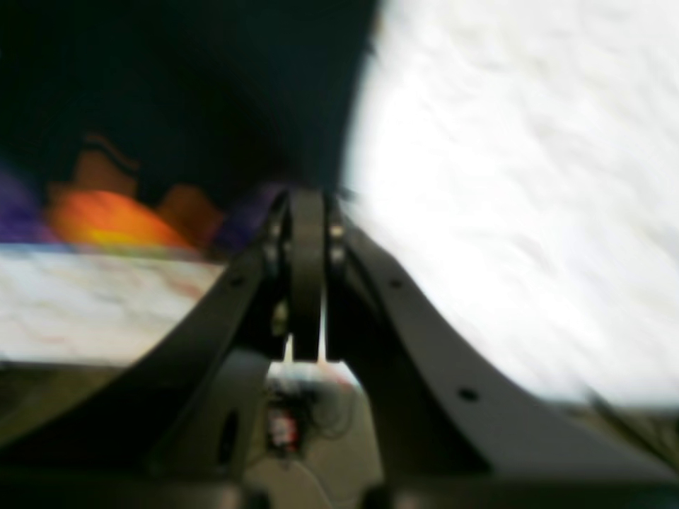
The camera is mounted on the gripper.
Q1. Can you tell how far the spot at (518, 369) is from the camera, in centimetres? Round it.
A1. 20 cm

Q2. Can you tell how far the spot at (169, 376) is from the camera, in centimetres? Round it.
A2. 6 cm

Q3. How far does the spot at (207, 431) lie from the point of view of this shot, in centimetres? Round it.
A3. 6 cm

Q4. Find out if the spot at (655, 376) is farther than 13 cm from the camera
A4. yes

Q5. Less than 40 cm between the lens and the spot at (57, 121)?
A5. yes

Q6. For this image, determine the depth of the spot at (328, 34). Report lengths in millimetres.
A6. 199 mm

